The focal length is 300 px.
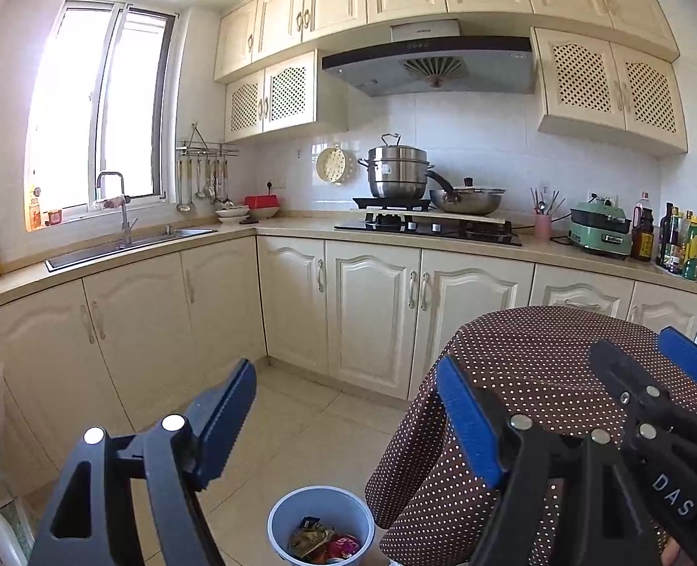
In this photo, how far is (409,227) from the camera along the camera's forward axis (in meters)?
1.15

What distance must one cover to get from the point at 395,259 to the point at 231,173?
1.38 m

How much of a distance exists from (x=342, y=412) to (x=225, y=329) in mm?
663

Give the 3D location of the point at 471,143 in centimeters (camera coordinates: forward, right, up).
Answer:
(131.6, 62.3, 70.2)

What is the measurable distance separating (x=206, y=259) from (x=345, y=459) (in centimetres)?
98.9

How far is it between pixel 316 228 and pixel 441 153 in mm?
765

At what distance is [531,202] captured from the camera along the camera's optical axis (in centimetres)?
123.6

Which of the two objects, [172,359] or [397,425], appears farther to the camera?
[397,425]

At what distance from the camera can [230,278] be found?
131.3 centimetres

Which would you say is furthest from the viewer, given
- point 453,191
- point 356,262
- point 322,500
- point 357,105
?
point 357,105

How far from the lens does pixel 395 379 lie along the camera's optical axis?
48.42 inches

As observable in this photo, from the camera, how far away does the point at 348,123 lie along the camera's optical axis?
161.6 cm

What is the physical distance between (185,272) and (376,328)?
2.661 feet

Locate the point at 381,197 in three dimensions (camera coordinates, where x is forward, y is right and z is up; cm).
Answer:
(129.5, 14.8, 38.1)

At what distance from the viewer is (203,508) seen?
716mm

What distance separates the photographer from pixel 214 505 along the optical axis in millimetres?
740

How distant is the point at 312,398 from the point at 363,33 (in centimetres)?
178.8

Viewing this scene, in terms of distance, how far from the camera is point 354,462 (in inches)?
39.24

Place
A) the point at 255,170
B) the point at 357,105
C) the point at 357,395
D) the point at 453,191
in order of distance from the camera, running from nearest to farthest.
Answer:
the point at 453,191, the point at 357,395, the point at 357,105, the point at 255,170

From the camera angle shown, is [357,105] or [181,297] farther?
[357,105]

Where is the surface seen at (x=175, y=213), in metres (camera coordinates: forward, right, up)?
(1.525, -1.012, 0.407)

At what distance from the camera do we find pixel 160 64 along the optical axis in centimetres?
125.1

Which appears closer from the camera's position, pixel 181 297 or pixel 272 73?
pixel 181 297
